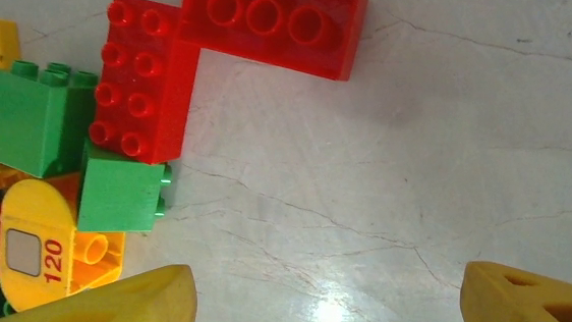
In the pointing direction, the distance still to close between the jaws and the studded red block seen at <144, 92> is 8 cm.
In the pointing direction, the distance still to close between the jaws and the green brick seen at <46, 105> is 8 cm.
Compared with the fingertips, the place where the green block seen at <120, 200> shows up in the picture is higher.
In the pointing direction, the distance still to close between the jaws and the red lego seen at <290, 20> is 7 cm.
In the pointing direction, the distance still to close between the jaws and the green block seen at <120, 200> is 7 cm.
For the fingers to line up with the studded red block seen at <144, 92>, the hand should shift 7 cm to the left.
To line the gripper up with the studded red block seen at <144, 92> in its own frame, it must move 2 cm up.
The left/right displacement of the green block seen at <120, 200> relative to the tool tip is 8 cm to the left.
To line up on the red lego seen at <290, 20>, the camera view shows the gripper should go up.
